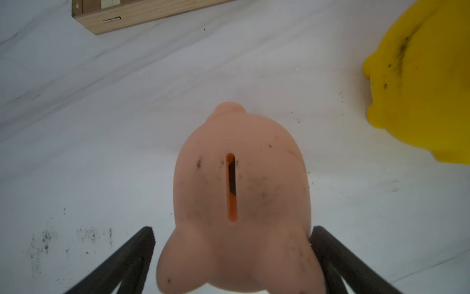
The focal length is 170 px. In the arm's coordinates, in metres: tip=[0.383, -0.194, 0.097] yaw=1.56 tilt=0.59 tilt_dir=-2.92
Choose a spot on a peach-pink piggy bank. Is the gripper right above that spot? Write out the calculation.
Peach-pink piggy bank: pixel (243, 157)
Going straight down, the gripper lands at: (244, 201)
Gap right in the image: about 0.009 m
Gap up in the image: about 0.042 m
Image right, in the arm's axes = (cos(yaw), sin(yaw)) = (cos(1.56), sin(1.56)) = (0.011, 1.000)
Image up, in the arm's axes = (-sin(yaw), cos(yaw)) = (-1.000, 0.011)
Move = gap right * image right + gap up * image up = 0.009 * (0.011, 1.000) + 0.042 * (-1.000, 0.011) = (-0.042, 0.009) m
Target = tip + move = (0.383, -0.194) + (-0.042, 0.009) = (0.341, -0.185) m
Length of the move = sqrt((-0.042)^2 + 0.009^2) = 0.043 m
Lined up (within 0.02 m)? 0.043 >= 0.02, so no
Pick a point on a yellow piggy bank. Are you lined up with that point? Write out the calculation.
Yellow piggy bank: pixel (417, 69)
Going straight down, the gripper lands at: (244, 201)
Gap right in the image: about 0.112 m
Gap up in the image: about 0.092 m
Image right, in the arm's axes = (cos(yaw), sin(yaw)) = (cos(1.56), sin(1.56)) = (0.011, 1.000)
Image up, in the arm's axes = (-sin(yaw), cos(yaw)) = (-1.000, 0.011)
Move = gap right * image right + gap up * image up = 0.112 * (0.011, 1.000) + 0.092 * (-1.000, 0.011) = (-0.091, 0.113) m
Target = tip + move = (0.383, -0.194) + (-0.091, 0.113) = (0.292, -0.081) m
Length of the move = sqrt((-0.091)^2 + 0.113^2) = 0.145 m
Lined up (within 0.02 m)? 0.145 >= 0.02, so no
